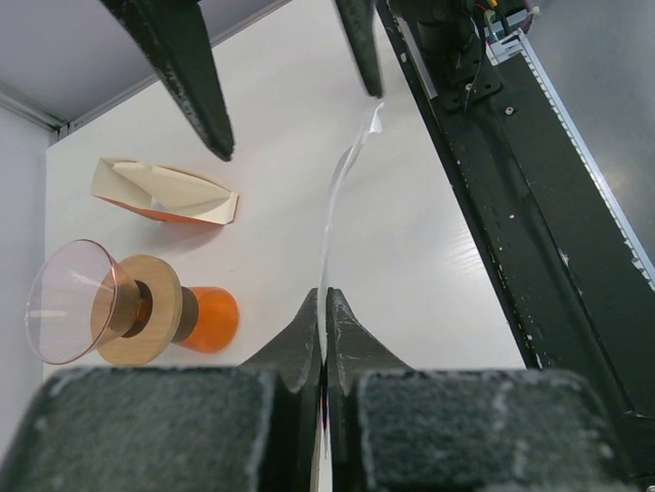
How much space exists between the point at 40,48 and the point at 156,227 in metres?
0.412

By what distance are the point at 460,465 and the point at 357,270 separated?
0.459 meters

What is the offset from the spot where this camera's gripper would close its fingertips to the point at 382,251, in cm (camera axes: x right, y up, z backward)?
(6.3, 1.5, -33.4)

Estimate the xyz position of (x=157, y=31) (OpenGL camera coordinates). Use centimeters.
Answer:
(-5.0, 6.3, -11.5)

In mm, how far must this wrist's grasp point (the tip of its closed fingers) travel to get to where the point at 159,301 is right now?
319

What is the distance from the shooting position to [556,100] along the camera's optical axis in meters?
0.447

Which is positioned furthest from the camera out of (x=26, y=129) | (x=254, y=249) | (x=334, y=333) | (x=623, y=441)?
(x=26, y=129)

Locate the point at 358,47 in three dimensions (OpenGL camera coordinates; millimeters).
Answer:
(8, 58, -115)

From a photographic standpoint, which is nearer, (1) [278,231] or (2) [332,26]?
(1) [278,231]

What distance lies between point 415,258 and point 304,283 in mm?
143

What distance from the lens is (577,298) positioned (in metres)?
0.390

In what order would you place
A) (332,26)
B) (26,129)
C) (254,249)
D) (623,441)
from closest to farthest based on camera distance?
(623,441) < (254,249) < (332,26) < (26,129)

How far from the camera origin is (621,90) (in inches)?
16.80

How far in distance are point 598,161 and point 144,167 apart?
539 mm

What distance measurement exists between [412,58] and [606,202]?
0.302 meters

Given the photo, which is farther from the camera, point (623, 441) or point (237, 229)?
point (237, 229)

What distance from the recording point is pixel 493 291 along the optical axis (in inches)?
16.74

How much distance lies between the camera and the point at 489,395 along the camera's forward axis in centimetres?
3.3

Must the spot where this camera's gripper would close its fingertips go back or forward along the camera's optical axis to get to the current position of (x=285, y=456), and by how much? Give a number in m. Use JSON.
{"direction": "back", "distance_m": 0.100}

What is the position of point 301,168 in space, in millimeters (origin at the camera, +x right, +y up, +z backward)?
(-41, 112, -558)

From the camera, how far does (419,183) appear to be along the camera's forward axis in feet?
1.602

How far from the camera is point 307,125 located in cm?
57.3

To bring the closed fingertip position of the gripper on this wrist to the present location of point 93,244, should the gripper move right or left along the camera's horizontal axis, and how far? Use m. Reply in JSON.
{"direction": "left", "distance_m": 0.220}

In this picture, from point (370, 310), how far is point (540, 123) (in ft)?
0.937

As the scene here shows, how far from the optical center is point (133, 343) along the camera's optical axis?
16.15 inches

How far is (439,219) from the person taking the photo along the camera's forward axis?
1.534ft

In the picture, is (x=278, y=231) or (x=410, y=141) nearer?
(x=410, y=141)
